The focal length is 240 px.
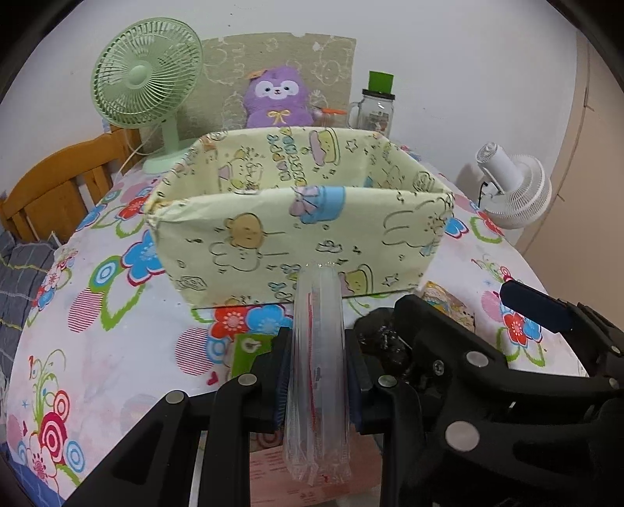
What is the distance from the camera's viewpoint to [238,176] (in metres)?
0.241

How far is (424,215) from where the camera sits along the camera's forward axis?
0.449ft

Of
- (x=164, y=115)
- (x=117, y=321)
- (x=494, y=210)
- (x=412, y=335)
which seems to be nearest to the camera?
(x=412, y=335)

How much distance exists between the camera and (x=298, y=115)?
0.411 meters

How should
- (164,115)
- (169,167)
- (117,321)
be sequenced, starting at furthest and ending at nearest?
(169,167)
(164,115)
(117,321)

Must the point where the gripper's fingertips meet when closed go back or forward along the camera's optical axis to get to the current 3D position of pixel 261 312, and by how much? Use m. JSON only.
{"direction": "forward", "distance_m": 0.051}

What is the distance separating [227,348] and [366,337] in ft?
0.319

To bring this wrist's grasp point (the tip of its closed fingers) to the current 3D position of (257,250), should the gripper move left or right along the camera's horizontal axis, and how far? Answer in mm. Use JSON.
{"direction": "left", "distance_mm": 32}

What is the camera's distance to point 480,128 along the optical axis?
21.85 inches

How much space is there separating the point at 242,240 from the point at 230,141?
0.502ft

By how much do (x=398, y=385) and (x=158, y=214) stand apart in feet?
0.433

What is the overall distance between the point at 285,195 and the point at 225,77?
21.67 inches

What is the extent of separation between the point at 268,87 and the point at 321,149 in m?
0.312

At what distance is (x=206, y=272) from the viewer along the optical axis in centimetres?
14.1

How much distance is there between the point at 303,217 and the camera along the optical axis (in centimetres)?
12.5

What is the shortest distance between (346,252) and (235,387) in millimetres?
107

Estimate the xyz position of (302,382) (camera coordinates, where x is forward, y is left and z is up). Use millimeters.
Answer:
(84, 4, -41)

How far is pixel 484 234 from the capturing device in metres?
0.285

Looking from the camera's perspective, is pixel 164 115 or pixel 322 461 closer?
pixel 322 461

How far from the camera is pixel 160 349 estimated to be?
151mm

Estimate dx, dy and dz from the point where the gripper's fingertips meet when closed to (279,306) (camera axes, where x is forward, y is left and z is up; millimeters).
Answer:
(56, 27, 8)

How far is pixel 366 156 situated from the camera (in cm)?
24.7

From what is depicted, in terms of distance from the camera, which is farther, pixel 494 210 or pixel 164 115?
pixel 494 210

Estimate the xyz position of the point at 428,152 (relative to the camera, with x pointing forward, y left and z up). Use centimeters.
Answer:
(62.6, -35.8, 37.7)

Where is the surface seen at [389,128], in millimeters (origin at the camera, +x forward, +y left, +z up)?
(439, -165, 315)

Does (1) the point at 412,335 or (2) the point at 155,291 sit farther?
(2) the point at 155,291

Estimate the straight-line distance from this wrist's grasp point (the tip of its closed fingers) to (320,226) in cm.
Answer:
6.1
